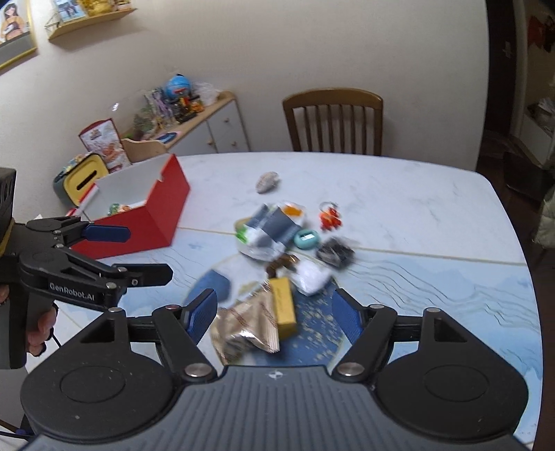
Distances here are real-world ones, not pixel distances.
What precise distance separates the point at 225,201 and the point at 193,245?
0.137 meters

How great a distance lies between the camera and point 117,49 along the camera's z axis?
0.832 meters

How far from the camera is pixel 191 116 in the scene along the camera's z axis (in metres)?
1.078

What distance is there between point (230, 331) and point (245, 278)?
0.118 m

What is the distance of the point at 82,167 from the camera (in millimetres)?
687

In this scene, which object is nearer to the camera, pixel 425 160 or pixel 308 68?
pixel 308 68

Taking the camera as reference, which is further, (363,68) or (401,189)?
(363,68)

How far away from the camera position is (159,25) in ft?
3.285

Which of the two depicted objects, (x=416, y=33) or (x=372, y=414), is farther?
(x=416, y=33)

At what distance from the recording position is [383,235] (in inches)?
16.15

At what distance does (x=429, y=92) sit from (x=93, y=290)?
1335 mm

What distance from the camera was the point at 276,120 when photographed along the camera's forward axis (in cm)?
130.3

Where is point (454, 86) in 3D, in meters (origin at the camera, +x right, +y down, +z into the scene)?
(0.832, -0.672, 0.838)

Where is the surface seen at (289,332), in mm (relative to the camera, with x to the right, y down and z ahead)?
(19, 128, 313)

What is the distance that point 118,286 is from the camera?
153mm

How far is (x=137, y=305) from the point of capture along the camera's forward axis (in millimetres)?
403

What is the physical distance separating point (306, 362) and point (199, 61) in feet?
4.769

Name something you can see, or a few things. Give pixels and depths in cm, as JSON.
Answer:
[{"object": "foil packet", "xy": [248, 324], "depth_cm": 29.9}]
